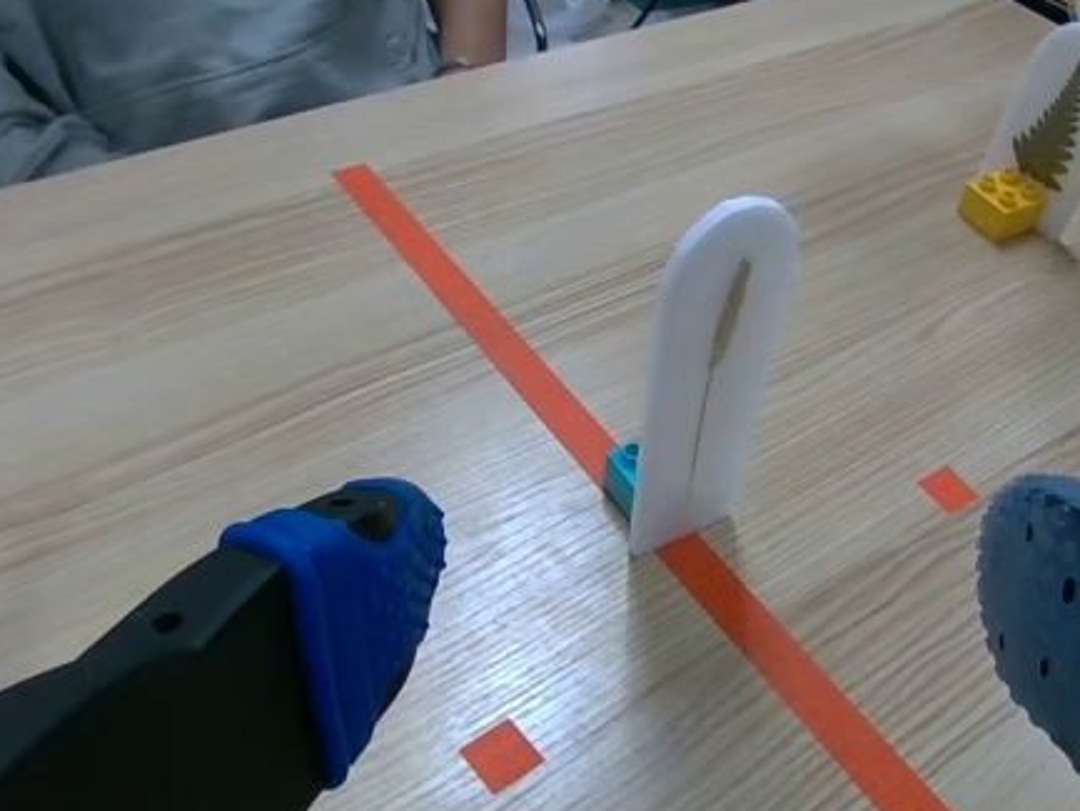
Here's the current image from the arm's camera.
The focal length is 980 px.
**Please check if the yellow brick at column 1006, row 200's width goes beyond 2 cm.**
Yes.

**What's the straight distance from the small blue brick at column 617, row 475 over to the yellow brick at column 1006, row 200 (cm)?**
About 29.2 cm.

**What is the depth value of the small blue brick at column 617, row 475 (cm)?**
About 38.4 cm.

